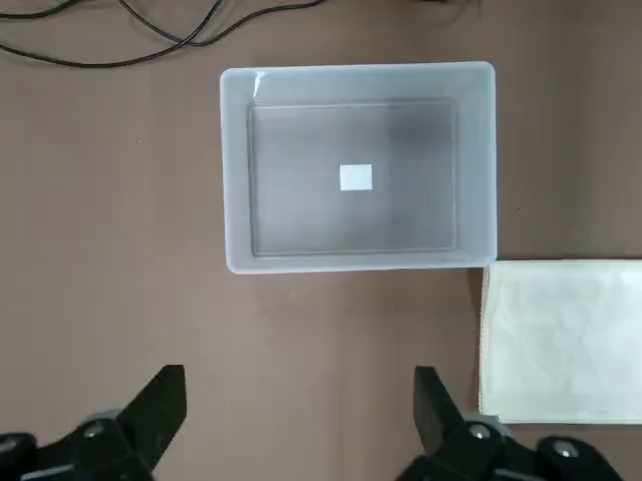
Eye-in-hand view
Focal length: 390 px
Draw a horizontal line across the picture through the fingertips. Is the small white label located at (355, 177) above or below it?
above

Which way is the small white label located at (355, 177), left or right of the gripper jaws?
right

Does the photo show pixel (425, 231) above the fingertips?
yes

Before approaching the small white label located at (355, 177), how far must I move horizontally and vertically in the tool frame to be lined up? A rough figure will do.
right: 5 cm, then up: 10 cm

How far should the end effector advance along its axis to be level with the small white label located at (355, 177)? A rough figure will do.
42 cm

